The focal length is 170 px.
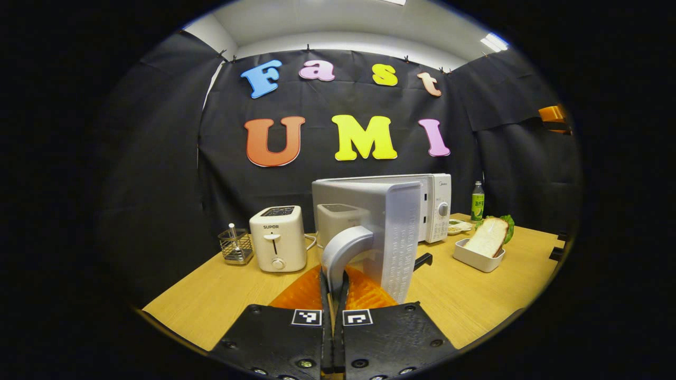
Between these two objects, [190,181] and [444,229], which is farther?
[190,181]

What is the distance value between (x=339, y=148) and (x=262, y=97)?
1.771 feet

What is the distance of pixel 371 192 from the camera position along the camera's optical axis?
0.116 metres

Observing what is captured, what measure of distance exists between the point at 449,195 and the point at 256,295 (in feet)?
1.883

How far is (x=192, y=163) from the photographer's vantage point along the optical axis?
0.576 metres

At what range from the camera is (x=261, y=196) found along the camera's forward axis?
0.725 m

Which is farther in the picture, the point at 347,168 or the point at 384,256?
the point at 347,168

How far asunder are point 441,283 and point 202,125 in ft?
3.871

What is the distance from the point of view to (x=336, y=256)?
110mm

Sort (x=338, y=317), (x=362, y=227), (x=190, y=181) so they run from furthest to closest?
(x=190, y=181)
(x=362, y=227)
(x=338, y=317)

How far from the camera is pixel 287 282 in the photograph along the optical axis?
0.314 m

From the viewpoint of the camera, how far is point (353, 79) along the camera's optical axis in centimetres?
80.1

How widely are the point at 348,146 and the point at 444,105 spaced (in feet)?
2.691

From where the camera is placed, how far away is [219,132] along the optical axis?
66.1 centimetres

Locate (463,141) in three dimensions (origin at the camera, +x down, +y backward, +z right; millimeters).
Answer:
(-396, -863, 874)

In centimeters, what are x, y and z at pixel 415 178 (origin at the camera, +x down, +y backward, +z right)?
(-4.6, -42.9, 22.2)

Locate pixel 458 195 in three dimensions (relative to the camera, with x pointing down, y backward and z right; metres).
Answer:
(0.017, -0.864, 0.772)

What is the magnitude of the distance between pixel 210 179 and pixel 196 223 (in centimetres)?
25.7

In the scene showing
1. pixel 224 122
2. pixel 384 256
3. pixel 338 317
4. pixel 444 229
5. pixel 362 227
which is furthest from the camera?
pixel 224 122

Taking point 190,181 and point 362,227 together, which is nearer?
point 362,227

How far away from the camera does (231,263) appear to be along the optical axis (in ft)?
1.205

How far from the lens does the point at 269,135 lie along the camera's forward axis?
28.77 inches

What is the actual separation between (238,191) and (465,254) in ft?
2.925
